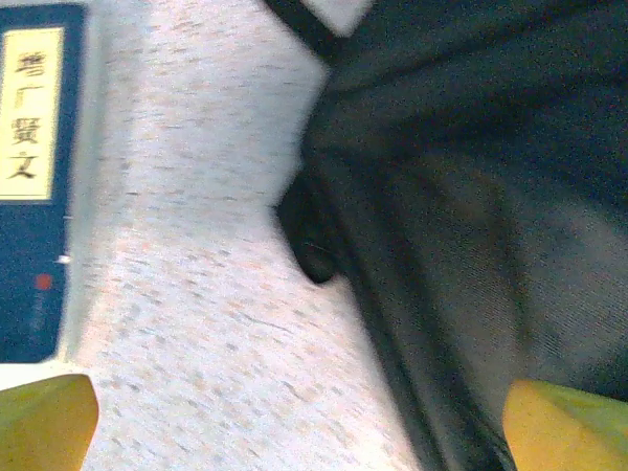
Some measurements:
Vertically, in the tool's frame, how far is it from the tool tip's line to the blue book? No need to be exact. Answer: Up 0.07 m.
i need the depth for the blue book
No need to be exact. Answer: 0.21 m.
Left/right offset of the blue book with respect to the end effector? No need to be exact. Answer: Left 0.14 m.
